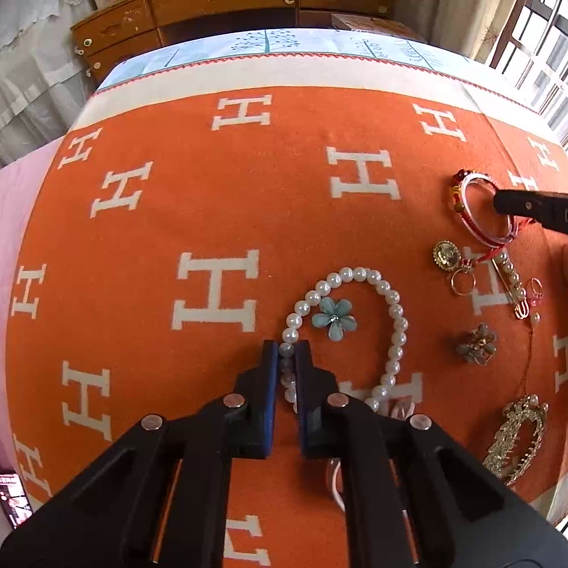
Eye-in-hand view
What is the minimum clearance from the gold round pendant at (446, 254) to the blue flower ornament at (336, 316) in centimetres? 6.0 centimetres
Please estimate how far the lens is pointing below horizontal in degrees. 73°
